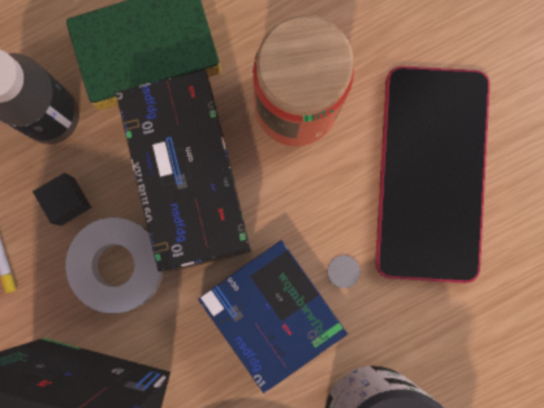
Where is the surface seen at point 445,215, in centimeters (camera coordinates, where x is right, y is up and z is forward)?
(13.0, -0.9, 52.0)

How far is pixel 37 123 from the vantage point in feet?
1.533

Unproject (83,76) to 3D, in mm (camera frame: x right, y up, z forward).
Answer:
(-138, 93, 506)

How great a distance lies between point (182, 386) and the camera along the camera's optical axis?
1.685 feet

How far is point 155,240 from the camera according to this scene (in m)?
0.452

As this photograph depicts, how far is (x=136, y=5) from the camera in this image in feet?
1.678

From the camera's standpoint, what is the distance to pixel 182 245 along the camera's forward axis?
1.482 feet

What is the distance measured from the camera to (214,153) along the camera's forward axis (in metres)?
0.458

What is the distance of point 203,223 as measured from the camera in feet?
1.487

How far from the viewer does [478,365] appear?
0.518m

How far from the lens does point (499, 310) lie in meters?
0.522

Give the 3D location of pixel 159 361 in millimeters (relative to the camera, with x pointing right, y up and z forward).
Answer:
(-86, -120, 515)
